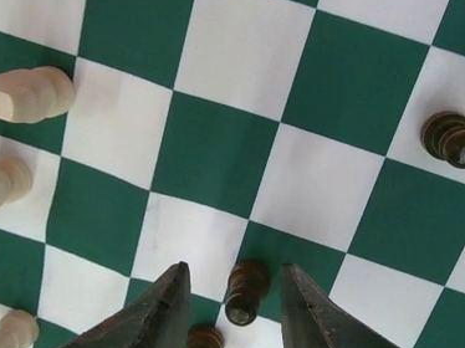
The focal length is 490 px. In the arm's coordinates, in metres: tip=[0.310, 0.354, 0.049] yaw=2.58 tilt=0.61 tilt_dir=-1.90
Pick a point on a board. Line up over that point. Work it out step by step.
Board: at (260, 55)
Spot straight below the gripper: (249, 239)
Offset right in the image ≈ 0.003 m
Offset up in the image ≈ 0.065 m
Image right, in the arm's axes = (cos(yaw), sin(yaw)) = (cos(2.58), sin(2.58)) = (-0.846, 0.533)
Image up, in the arm's axes = (-sin(yaw), cos(yaw)) = (-0.533, -0.846)
Move = offset right * image right + offset up * image up = 0.003 * (-0.846, 0.533) + 0.065 * (-0.533, -0.846) = (-0.037, -0.053) m
Target = tip + move = (0.310, 0.354) + (-0.037, -0.053) = (0.273, 0.301) m
Distance to move = sqrt((-0.037)^2 + (-0.053)^2) = 0.065 m
Already lined up (within 0.02 m)? 0.065 >= 0.02, so no
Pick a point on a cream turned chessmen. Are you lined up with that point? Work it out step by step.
Cream turned chessmen: at (21, 95)
Spot straight below the gripper: (249, 239)
Offset right in the image ≈ -0.064 m
Offset up in the image ≈ 0.052 m
Image right, in the arm's axes = (cos(yaw), sin(yaw)) = (cos(2.58), sin(2.58)) = (-0.846, 0.533)
Image up, in the arm's axes = (-sin(yaw), cos(yaw)) = (-0.533, -0.846)
Move = offset right * image right + offset up * image up = -0.064 * (-0.846, 0.533) + 0.052 * (-0.533, -0.846) = (0.026, -0.078) m
Target = tip + move = (0.310, 0.354) + (0.026, -0.078) = (0.336, 0.276) m
Distance to move = sqrt(0.026^2 + (-0.078)^2) = 0.082 m
Lined up (within 0.02 m)? 0.082 >= 0.02, so no
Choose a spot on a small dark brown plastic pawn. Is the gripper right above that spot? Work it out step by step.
Small dark brown plastic pawn: at (204, 339)
Spot straight below the gripper: (249, 239)
Offset right in the image ≈ -0.017 m
Offset up in the image ≈ -0.041 m
Image right, in the arm's axes = (cos(yaw), sin(yaw)) = (cos(2.58), sin(2.58)) = (-0.846, 0.533)
Image up, in the arm's axes = (-sin(yaw), cos(yaw)) = (-0.533, -0.846)
Move = offset right * image right + offset up * image up = -0.017 * (-0.846, 0.533) + (-0.041) * (-0.533, -0.846) = (0.036, 0.026) m
Target = tip + move = (0.310, 0.354) + (0.036, 0.026) = (0.346, 0.380) m
Distance to move = sqrt(0.036^2 + 0.026^2) = 0.044 m
Lined up (within 0.02 m)? 0.044 >= 0.02, so no
